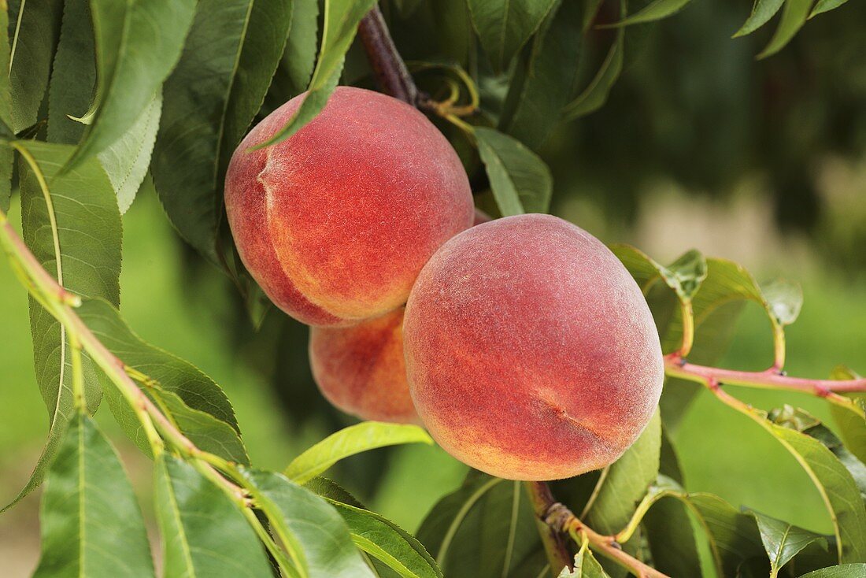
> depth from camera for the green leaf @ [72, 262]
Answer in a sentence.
The camera sees the green leaf @ [72, 262] at a depth of 38.2 centimetres.
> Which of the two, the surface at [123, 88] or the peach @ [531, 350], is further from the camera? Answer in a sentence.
Between the surface at [123, 88] and the peach @ [531, 350], the greater distance from the camera belongs to the peach @ [531, 350].
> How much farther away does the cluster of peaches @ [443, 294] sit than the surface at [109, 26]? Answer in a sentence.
Subtracting the depth of the surface at [109, 26] from that of the cluster of peaches @ [443, 294] gives 7.4 centimetres.
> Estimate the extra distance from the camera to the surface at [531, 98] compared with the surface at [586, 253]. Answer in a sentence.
From the camera, the surface at [531, 98] is more distant than the surface at [586, 253] by 11.7 centimetres.
